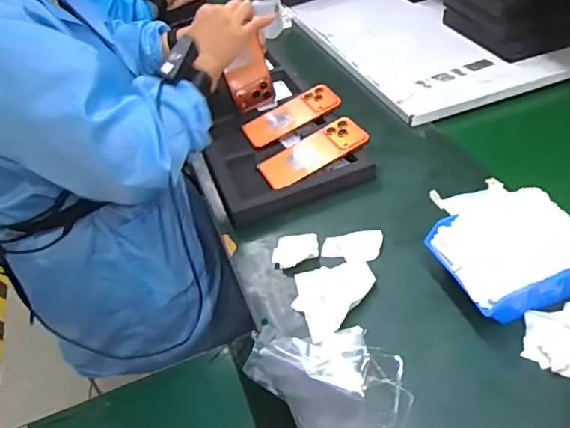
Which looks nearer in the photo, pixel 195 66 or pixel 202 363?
pixel 195 66

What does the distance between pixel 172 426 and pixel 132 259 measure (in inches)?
10.60

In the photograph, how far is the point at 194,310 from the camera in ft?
3.043

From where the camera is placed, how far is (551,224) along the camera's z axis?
0.555 meters

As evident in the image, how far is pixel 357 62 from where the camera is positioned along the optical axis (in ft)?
3.202

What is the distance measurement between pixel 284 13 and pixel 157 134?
0.678m

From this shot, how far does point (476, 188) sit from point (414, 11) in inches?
22.70

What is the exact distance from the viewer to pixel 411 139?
0.803 metres

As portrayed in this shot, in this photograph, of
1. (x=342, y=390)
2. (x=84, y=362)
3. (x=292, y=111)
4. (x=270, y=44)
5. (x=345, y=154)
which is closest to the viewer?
(x=342, y=390)

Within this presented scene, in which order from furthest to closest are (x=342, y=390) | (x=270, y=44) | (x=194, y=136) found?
(x=270, y=44) → (x=194, y=136) → (x=342, y=390)

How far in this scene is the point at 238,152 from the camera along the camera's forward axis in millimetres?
810

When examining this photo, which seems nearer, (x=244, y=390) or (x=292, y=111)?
(x=244, y=390)

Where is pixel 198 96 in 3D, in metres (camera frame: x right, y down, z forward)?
(-0.118, -0.160, 0.701)

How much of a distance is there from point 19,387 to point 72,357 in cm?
38.1

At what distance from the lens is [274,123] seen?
0.868m

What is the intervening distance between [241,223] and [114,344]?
1.376 ft

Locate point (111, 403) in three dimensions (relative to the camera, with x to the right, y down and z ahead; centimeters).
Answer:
(-26.5, 28.9, 78.0)

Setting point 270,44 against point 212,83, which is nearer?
point 212,83

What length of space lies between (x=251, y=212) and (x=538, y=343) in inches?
15.20

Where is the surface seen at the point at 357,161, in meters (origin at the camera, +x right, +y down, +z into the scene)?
(0.106, -0.076, 0.750)

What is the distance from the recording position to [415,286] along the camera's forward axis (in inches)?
24.02

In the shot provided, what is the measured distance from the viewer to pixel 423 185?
0.732 meters

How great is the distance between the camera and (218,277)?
965mm
